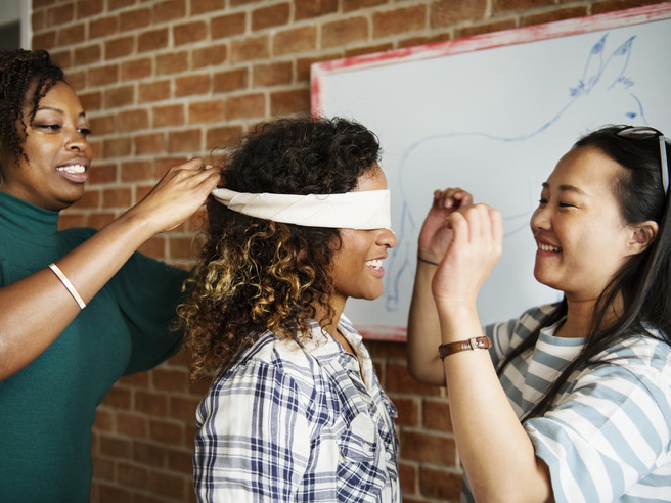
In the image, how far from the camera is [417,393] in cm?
158

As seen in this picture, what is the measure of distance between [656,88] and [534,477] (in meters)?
1.00

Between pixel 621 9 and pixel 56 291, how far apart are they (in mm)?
1481

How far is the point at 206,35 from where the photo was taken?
6.12ft

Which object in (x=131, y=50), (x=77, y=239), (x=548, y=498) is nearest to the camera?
(x=548, y=498)

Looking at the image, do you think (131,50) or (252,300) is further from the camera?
(131,50)

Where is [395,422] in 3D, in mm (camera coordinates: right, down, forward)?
(197, 563, 1612)

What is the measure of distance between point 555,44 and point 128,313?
1.38m

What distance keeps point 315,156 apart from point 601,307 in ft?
2.15

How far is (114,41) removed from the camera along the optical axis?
2076 millimetres

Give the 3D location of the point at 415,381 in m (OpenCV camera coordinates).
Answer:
(0.26, 0.42, 1.57)

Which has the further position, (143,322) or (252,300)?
(143,322)

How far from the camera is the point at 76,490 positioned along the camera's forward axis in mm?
1200

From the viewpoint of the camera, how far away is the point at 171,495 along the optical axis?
1.96m

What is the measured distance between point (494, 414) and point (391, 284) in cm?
78

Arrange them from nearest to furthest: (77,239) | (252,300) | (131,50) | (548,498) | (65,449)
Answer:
(548,498)
(252,300)
(65,449)
(77,239)
(131,50)

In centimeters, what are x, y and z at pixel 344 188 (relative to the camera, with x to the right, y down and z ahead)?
(2, -13, 100)

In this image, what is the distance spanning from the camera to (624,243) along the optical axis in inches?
38.0

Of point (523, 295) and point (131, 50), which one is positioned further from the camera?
point (131, 50)

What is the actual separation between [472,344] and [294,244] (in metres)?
0.39

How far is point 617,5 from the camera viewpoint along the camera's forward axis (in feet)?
4.21

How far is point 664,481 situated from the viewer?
852 mm

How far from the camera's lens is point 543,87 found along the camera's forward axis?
52.2 inches
